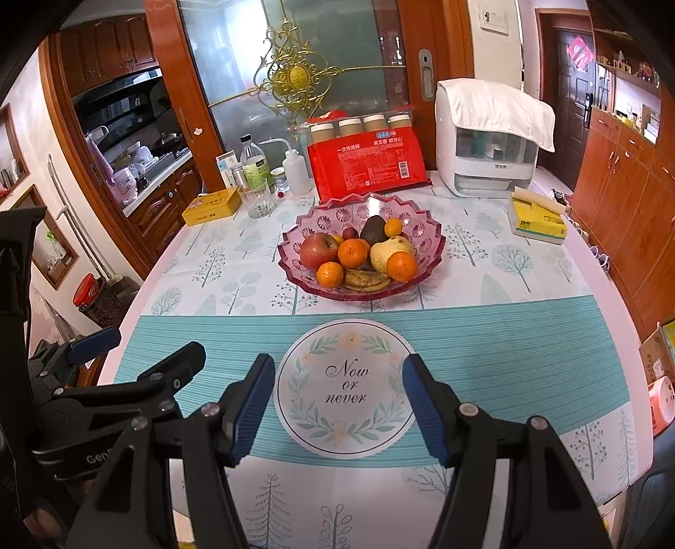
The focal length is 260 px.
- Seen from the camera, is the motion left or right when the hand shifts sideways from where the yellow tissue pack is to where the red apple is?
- left
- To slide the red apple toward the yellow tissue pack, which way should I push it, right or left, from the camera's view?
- right
